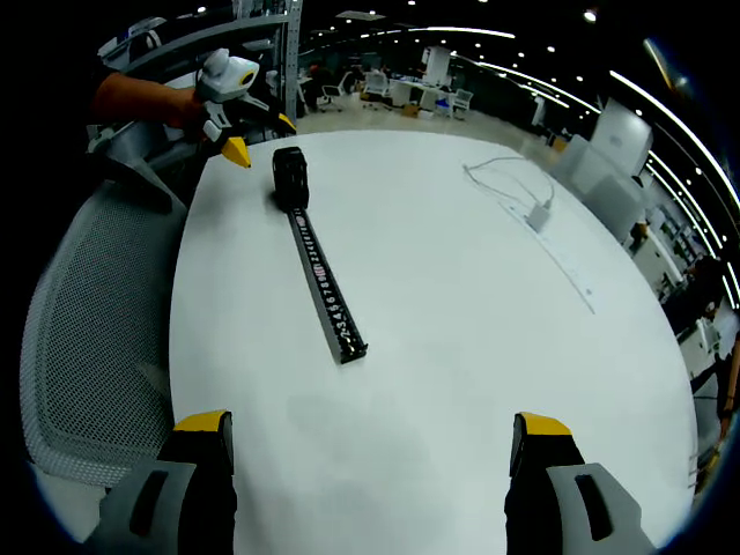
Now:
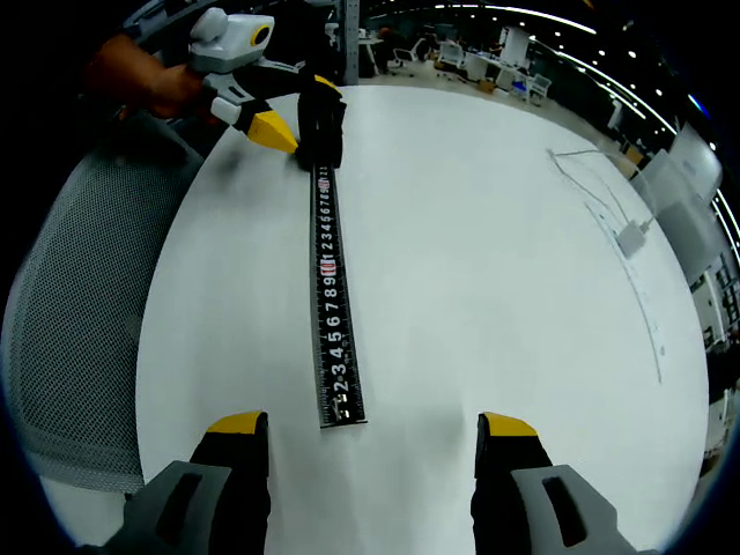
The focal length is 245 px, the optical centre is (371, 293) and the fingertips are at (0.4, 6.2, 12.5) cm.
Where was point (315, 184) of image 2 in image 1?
[294, 221]
